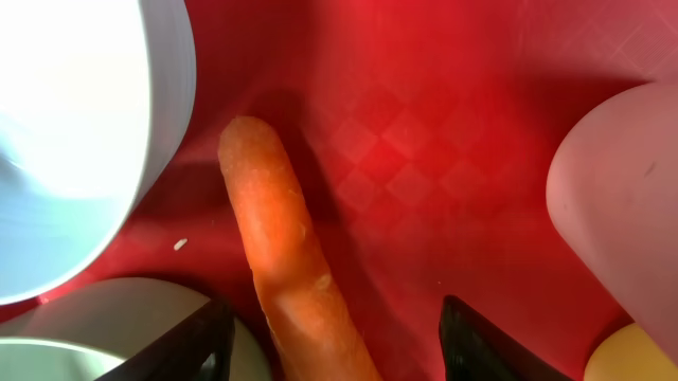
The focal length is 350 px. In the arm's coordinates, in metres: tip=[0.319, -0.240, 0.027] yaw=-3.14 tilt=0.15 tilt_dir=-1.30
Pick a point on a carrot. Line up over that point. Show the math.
Carrot: at (316, 338)
Going straight down, the gripper lands at: (338, 276)
Offset right in the image ~ -0.007 m
Offset up in the image ~ -0.016 m
Image right, in the arm's axes = (cos(yaw), sin(yaw)) = (cos(-3.14), sin(-3.14)) = (-1.000, -0.002)
Image up, in the arm's axes = (-sin(yaw), cos(yaw)) = (0.002, -1.000)
Move = offset right * image right + offset up * image up = -0.007 * (-1.000, -0.002) + (-0.016) * (0.002, -1.000) = (0.007, 0.016) m
New position = tip + move = (0.319, -0.240) + (0.007, 0.016) = (0.326, -0.224) m
Length of the move = sqrt(0.007**2 + 0.016**2) = 0.017 m
Lined up already (within 0.02 m)? 0.017 < 0.02, so yes
